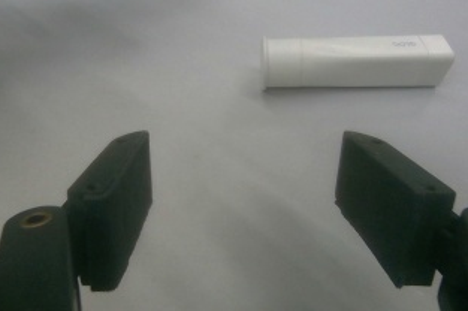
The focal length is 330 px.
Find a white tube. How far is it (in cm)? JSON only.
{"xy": [407, 60], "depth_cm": 15.3}
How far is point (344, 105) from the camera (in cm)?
16.2
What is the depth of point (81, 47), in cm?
21.7
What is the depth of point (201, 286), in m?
0.117
